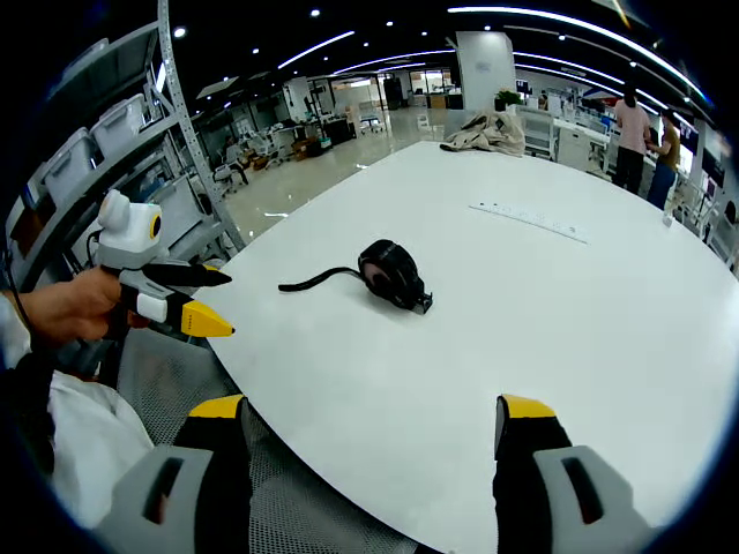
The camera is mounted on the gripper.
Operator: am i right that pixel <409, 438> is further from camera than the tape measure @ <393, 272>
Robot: no
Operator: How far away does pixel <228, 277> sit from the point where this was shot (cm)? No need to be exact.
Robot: roughly 30cm
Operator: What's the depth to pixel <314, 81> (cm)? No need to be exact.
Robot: roughly 444cm
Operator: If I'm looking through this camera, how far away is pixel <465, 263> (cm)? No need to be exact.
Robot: roughly 39cm
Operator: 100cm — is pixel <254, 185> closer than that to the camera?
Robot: no
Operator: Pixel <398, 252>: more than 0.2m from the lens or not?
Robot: yes
